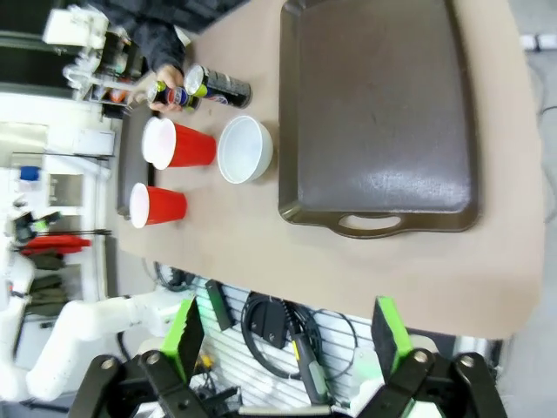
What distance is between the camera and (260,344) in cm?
75.4

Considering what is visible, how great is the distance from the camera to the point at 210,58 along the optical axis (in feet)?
2.13

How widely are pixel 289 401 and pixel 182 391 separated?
0.74 m

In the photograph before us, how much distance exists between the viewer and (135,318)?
2.858 feet

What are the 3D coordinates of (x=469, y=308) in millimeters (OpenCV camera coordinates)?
(214, 107, 308)

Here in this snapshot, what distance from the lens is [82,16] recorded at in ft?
6.30

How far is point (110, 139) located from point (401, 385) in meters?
4.40

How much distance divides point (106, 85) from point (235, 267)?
276.5 centimetres

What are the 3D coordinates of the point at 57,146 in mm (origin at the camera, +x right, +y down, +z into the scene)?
(-2783, -853, 3156)

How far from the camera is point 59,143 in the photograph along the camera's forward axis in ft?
10.40

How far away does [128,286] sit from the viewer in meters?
3.47

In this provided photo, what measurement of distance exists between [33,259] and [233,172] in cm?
383.4

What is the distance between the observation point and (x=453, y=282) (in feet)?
1.06

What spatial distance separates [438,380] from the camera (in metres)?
0.08

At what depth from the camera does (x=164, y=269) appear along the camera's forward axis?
99.5 centimetres

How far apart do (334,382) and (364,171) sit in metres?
0.46

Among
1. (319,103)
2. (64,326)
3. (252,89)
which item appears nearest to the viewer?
(319,103)

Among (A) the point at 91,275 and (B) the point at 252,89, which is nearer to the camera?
(B) the point at 252,89

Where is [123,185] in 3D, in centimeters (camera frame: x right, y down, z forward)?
(-54.5, -10.5, 98.4)

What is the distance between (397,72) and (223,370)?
89.6 cm

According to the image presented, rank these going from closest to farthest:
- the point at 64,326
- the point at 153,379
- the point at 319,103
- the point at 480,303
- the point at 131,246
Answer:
the point at 153,379 < the point at 480,303 < the point at 319,103 < the point at 64,326 < the point at 131,246

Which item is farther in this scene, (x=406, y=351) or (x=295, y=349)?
(x=295, y=349)
